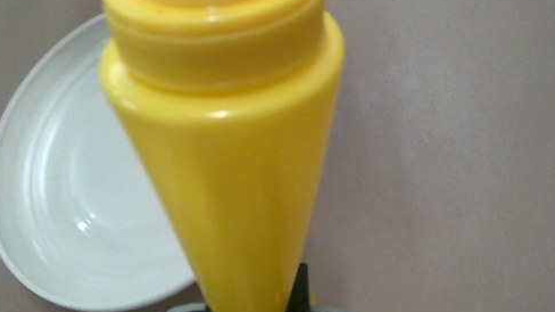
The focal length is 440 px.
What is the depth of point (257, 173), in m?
0.078
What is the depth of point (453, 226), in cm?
21.7
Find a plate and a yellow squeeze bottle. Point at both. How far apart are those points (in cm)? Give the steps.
Plate: pixel (81, 230), depth ≈ 25.8 cm
Yellow squeeze bottle: pixel (222, 60), depth ≈ 6.8 cm
Gap across the image ≈ 13.4 cm
Depth gap = 25.8 - 6.8 = 19.0 cm
Total distance = √(gap across the image² + depth gap²) = √(13.4² + 19.0²) = 23.2 cm
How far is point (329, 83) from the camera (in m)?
0.080
